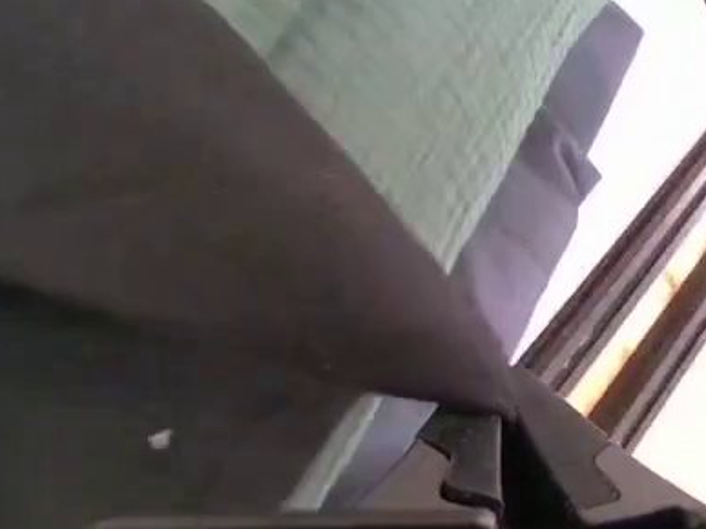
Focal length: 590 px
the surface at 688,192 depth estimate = 29.7 cm
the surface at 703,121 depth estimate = 31.0 cm
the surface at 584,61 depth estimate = 23.3 cm
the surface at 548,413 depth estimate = 7.9 cm
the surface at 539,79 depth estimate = 18.4 cm
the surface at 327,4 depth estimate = 13.8 cm
